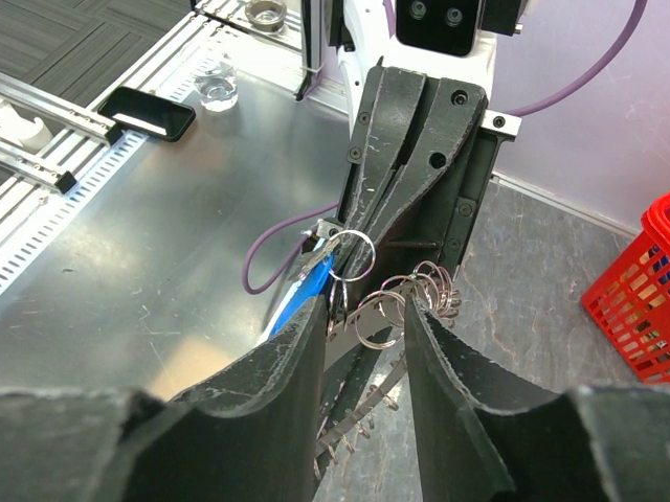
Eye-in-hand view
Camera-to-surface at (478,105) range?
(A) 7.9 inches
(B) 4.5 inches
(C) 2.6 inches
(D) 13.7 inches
A
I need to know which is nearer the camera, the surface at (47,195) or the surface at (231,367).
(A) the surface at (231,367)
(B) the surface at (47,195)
A
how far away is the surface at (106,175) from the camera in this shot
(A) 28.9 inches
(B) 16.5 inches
A
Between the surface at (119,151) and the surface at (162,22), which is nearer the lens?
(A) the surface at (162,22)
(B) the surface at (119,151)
B
